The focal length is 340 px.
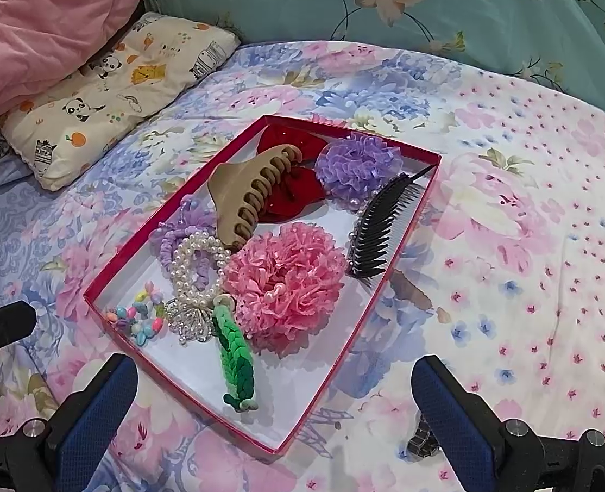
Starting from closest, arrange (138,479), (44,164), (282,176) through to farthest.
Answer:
(138,479)
(282,176)
(44,164)

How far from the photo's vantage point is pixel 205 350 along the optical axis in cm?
23.3

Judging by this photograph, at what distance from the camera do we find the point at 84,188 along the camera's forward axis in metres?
0.390

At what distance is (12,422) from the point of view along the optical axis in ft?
0.617

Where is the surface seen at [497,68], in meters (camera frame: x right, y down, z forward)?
(0.292, -0.261, 0.382)

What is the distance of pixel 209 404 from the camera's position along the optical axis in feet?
0.679

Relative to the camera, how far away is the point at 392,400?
0.649 feet

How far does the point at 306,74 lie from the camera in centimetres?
47.4

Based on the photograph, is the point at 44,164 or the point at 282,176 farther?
the point at 44,164

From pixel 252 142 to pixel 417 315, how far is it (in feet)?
0.858

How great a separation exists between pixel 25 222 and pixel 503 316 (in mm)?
575

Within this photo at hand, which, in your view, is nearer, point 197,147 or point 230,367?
point 230,367

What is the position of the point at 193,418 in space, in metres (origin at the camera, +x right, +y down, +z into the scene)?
(-0.073, 0.119, 0.201)

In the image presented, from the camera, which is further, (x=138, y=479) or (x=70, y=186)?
(x=70, y=186)

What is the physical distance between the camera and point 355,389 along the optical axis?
206 mm

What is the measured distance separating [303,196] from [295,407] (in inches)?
7.15

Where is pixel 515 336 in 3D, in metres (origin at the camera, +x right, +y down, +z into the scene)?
(0.164, 0.065, 0.211)

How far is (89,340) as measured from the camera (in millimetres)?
245

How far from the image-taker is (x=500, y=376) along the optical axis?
7.71 inches

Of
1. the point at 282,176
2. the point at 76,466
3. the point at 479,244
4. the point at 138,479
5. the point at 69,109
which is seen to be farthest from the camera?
the point at 69,109

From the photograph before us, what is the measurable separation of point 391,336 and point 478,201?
0.166m

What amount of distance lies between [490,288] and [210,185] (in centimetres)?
25.3

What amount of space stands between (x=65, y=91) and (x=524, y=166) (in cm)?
70.3
